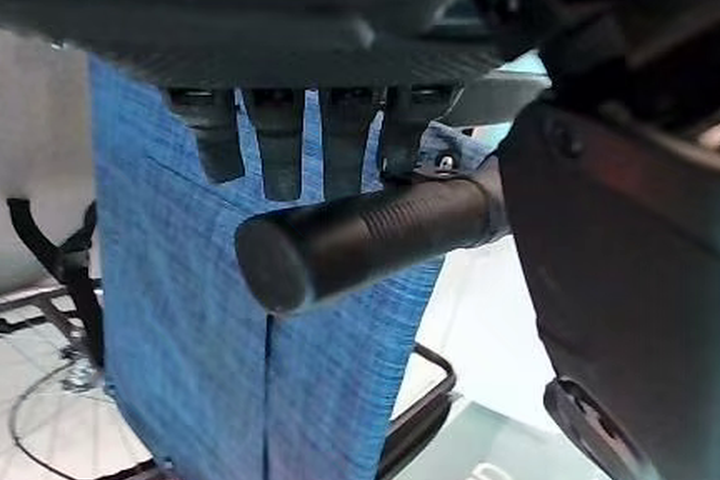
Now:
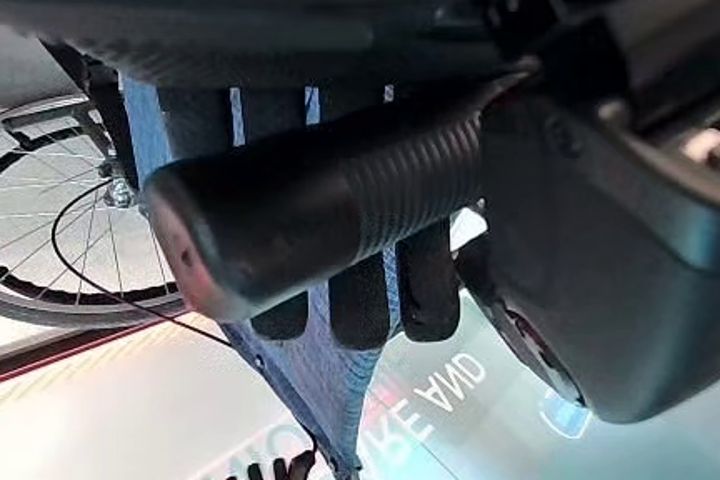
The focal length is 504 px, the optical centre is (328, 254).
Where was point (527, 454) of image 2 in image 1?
out of view
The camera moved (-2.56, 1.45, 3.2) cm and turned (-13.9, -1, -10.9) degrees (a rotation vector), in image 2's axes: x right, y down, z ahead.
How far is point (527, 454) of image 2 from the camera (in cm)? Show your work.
Same point in image 1: out of view, so can't triangulate
Depth by eye ~ 146.6 cm
